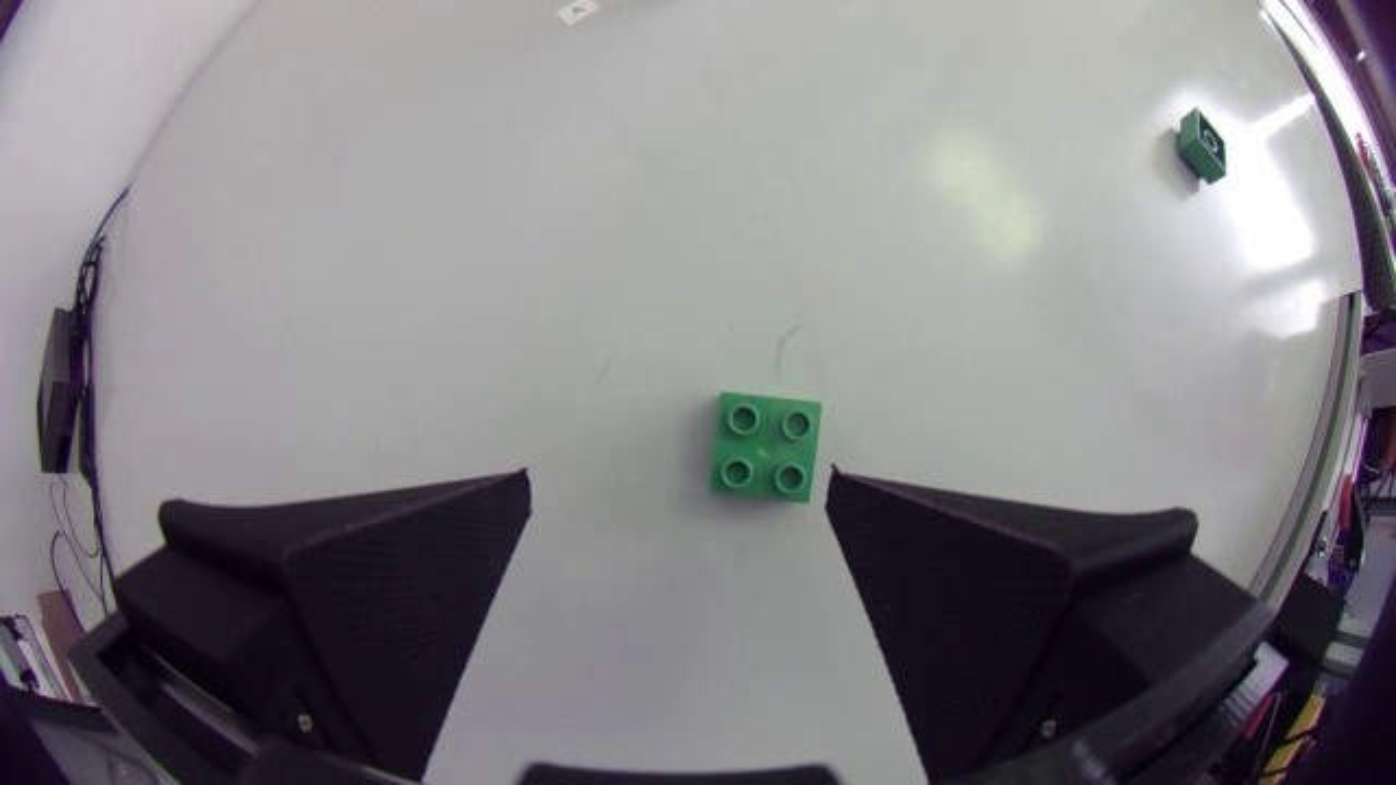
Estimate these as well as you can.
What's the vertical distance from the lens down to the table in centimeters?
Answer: 16.9 centimetres
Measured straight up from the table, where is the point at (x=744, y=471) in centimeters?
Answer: 2.0 centimetres
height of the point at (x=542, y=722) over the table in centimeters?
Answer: 0.0 centimetres
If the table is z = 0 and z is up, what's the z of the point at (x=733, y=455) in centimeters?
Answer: 2.0 centimetres
